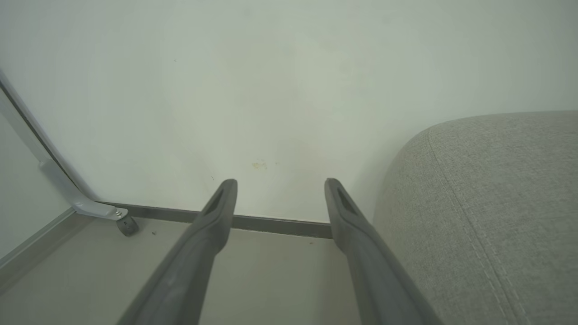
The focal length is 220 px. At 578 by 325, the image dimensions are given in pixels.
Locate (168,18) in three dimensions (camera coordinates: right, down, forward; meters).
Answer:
(-0.180, -0.240, 0.323)

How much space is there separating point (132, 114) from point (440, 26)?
1.775 ft

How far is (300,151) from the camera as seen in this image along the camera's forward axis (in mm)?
403

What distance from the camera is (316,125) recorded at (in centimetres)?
36.4

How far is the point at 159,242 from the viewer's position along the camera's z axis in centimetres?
59.4

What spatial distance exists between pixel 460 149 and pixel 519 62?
16.4 cm

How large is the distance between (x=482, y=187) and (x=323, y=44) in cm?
24.9

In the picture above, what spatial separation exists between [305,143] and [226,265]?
338mm

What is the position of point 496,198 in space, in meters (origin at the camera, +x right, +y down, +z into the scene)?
(0.136, 0.013, 0.142)

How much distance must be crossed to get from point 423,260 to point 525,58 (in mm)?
276

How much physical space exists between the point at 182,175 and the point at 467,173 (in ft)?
1.744

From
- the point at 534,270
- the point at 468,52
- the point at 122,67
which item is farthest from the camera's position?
the point at 122,67

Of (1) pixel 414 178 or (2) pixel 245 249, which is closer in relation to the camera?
(1) pixel 414 178

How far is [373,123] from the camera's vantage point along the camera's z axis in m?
0.337

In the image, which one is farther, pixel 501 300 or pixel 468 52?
pixel 468 52

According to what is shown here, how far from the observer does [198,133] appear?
439mm

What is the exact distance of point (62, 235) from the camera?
63.4 cm

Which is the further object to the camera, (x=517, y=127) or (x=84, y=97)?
(x=84, y=97)

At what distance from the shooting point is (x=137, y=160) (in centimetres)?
53.6

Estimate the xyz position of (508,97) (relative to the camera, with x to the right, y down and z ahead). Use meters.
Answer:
(0.275, -0.102, 0.267)

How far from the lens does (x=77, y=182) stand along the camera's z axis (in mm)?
665

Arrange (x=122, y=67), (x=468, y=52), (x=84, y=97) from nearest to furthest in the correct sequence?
(x=468, y=52), (x=122, y=67), (x=84, y=97)

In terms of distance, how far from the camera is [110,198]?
675 mm
